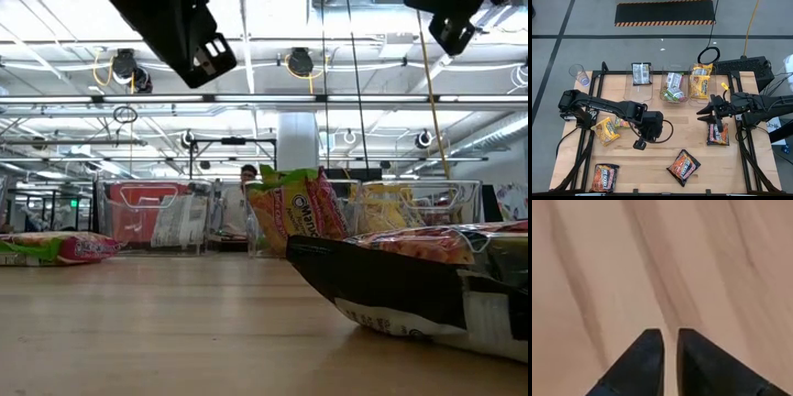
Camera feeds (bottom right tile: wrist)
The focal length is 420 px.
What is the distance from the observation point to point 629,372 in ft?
0.26

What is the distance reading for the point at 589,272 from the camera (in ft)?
0.81

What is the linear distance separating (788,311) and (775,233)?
0.05 m

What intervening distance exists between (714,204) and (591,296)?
0.10 meters

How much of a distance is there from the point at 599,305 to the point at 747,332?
10.0 cm

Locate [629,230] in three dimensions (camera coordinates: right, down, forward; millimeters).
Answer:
(-21, -41, 256)

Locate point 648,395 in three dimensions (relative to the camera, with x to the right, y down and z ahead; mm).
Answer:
(-2, 16, 71)

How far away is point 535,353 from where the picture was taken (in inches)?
9.22

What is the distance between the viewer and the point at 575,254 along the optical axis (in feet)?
0.80

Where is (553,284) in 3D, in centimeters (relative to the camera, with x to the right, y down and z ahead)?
(-6.3, -0.8, 23.9)

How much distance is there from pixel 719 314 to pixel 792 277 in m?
0.06

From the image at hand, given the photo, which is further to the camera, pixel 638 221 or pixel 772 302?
pixel 772 302

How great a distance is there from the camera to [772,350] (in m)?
0.29

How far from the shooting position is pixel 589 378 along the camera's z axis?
24.4 cm

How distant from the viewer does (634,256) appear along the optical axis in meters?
0.26

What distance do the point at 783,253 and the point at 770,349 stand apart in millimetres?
66

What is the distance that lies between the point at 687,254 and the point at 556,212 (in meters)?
0.09

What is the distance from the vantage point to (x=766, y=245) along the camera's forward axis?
0.29m

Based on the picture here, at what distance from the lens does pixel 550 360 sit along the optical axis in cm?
23.7
